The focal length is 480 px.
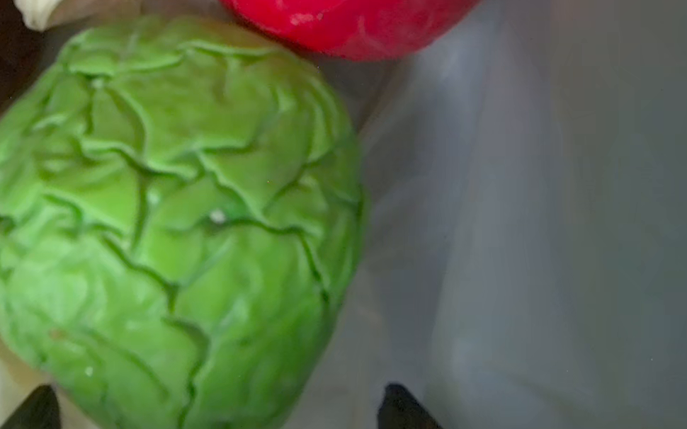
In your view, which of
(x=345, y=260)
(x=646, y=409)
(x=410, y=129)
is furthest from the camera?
(x=646, y=409)

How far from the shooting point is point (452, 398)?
0.145m

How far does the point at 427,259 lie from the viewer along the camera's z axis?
5.35 inches

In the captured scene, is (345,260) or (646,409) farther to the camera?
(646,409)

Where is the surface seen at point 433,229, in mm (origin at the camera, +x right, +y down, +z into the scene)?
(21, 3, 134)

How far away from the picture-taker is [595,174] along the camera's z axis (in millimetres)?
138

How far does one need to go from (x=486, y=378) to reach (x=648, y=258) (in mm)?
48

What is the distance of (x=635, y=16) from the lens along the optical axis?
131mm

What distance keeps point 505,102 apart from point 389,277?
0.165ft

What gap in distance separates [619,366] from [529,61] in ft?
0.250

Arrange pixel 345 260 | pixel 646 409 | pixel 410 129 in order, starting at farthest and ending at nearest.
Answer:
1. pixel 646 409
2. pixel 410 129
3. pixel 345 260

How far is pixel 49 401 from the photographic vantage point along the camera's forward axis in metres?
0.084

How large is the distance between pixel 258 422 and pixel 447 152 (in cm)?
7.7

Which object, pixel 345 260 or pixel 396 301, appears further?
pixel 396 301

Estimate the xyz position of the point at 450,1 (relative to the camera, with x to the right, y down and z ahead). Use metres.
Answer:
(0.019, -0.038, 0.094)

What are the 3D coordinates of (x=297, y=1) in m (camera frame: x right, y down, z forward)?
(-0.009, -0.037, 0.085)

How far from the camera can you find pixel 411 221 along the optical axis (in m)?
0.133

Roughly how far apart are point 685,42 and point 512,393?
0.091m

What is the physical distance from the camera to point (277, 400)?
8.9cm

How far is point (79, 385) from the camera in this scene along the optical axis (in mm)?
76

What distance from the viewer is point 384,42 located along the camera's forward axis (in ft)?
0.316

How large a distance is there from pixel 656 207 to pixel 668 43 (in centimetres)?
3.7
